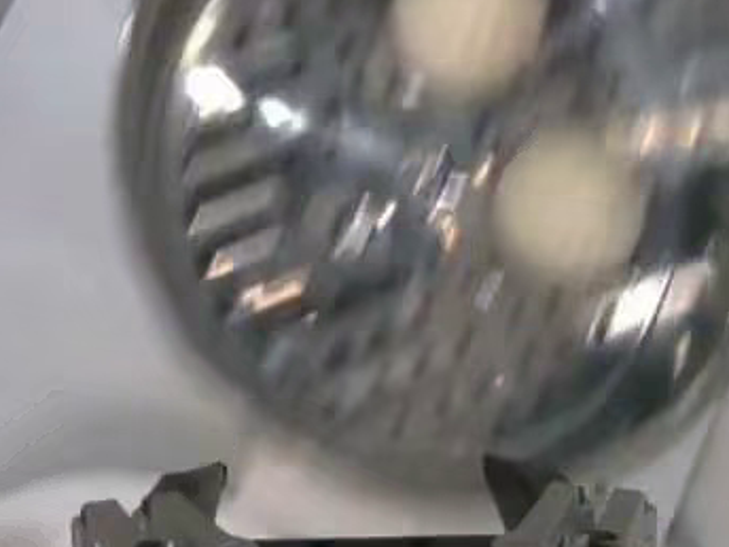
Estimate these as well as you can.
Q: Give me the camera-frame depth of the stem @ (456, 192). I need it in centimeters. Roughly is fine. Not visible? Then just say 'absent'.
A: absent
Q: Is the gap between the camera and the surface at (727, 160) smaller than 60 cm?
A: Yes.
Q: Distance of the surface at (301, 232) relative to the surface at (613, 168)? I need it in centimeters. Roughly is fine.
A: 16 cm.
